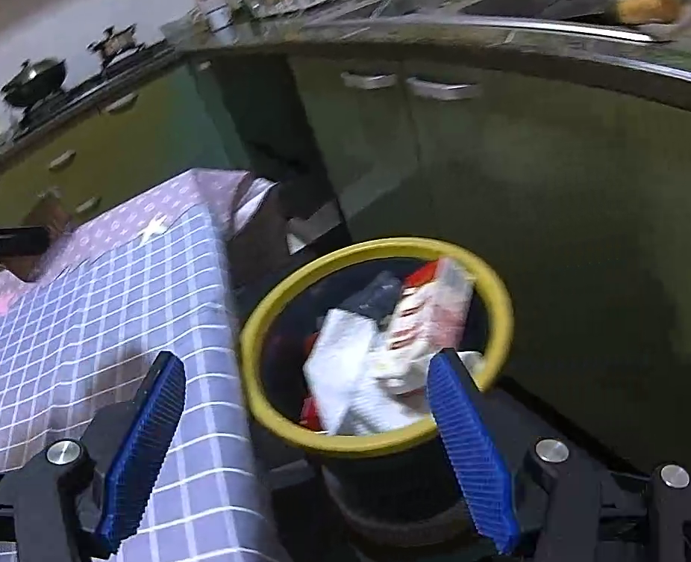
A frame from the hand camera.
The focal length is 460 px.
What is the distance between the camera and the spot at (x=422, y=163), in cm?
Its depth is about 78.5 cm.
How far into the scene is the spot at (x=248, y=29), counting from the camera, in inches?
I'd estimate 50.5 in.
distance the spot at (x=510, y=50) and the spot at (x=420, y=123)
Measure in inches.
About 10.2 in.
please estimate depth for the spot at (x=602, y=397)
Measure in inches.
The depth is 28.0 in.
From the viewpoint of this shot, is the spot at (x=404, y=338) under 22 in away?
yes
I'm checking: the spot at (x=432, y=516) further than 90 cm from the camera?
no
